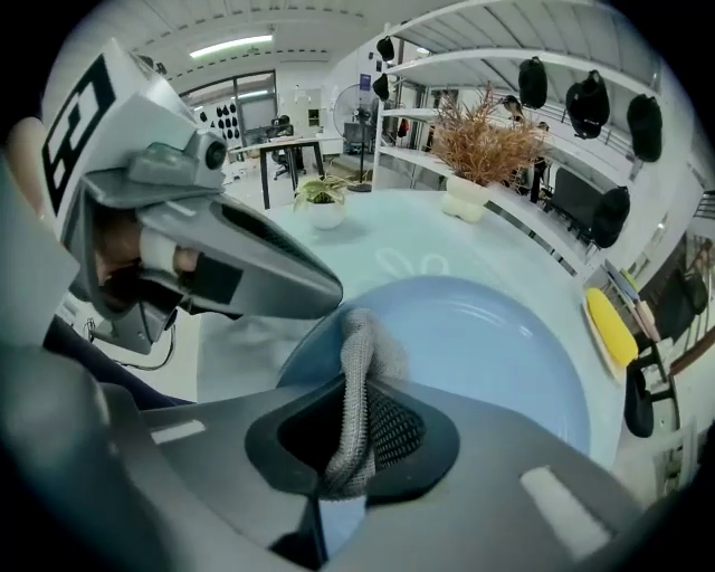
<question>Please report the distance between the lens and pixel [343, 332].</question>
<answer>0.121 m</answer>
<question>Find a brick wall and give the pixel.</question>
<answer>I don't see any brick wall in this image.</answer>
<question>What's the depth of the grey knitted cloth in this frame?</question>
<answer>0.112 m</answer>
